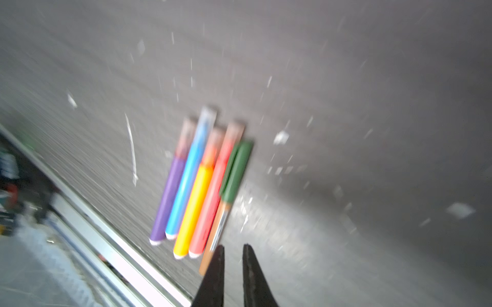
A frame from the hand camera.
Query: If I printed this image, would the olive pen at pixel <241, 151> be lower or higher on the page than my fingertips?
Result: higher
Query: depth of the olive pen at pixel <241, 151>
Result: 15.7 centimeters
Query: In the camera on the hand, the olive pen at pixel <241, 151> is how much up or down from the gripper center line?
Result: 2.0 centimeters up
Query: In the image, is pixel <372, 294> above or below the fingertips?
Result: below
